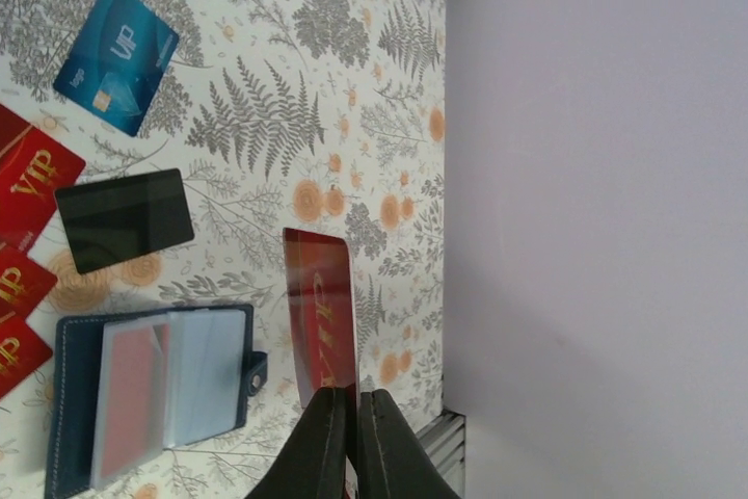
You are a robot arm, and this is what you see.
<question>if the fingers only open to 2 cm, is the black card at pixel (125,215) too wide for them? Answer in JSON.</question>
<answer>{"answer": true}</answer>
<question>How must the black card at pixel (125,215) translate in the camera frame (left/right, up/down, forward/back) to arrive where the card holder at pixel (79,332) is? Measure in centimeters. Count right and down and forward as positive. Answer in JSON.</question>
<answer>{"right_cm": -0.7, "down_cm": 6.9, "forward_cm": -3.9}</answer>
